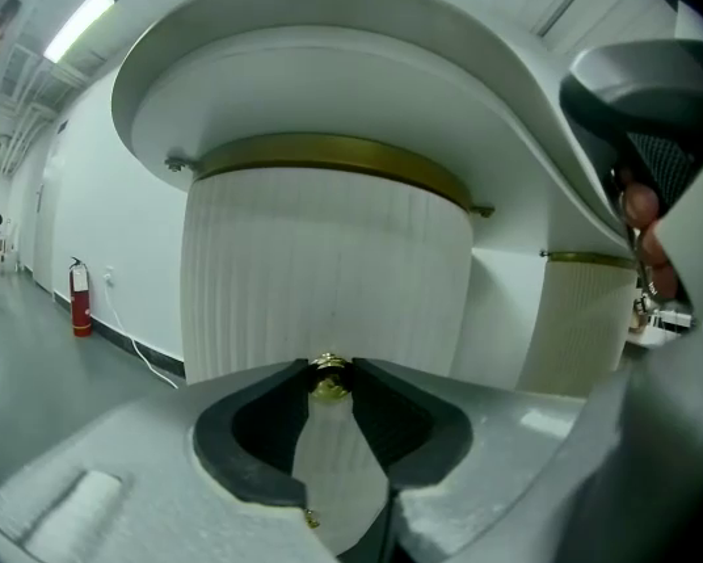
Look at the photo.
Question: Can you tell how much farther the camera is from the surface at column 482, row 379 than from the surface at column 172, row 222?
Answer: 12.8 centimeters.

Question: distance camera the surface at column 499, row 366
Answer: 78.6 centimeters.

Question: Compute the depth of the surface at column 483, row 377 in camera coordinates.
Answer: 79.1 centimeters.

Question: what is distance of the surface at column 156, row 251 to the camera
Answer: 67.8 centimeters.

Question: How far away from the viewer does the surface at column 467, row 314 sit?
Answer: 75.2 centimeters.

